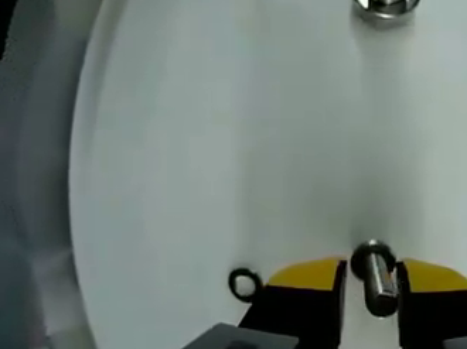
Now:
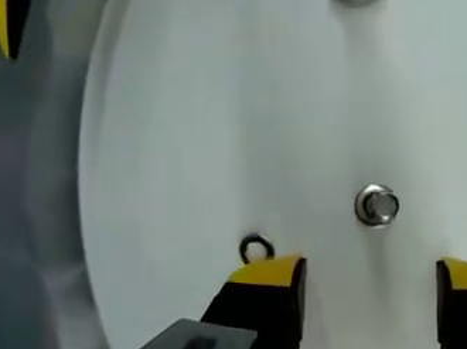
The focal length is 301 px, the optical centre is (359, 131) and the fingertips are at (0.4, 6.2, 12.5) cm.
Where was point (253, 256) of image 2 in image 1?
[241, 288]
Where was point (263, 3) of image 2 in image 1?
[275, 10]
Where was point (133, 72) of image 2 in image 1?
[130, 68]
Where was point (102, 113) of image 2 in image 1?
[99, 100]
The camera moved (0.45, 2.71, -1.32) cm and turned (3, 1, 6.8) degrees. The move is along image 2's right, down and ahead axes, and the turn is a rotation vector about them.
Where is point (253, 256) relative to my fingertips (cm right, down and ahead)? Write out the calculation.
Same point in image 1: (241, 288)
Lens distortion: too large to triangulate
Depth by eye ≈ 13.7 cm
Right of the camera ≈ -5.4 cm
Down from the camera ≈ 6.4 cm
From the fingertips = (right, down, depth) − fingertips = (-5.4, 6.4, 13.7) − (0.4, 6.2, 12.5) = (-5.8, 0.2, 1.2) cm
Would closing now pinch that exact spot? no
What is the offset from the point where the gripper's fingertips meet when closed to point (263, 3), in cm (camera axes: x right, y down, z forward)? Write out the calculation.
Same point in image 1: (275, 10)
Lens distortion: too large to triangulate
Depth by eye ≈ 17.6 cm
Right of the camera ≈ -6.2 cm
Down from the camera ≈ -8.3 cm
From the fingertips = (right, down, depth) − fingertips = (-6.2, -8.3, 17.6) − (0.4, 6.2, 12.5) = (-6.6, -14.5, 5.1) cm
Would closing now pinch that exact spot? no
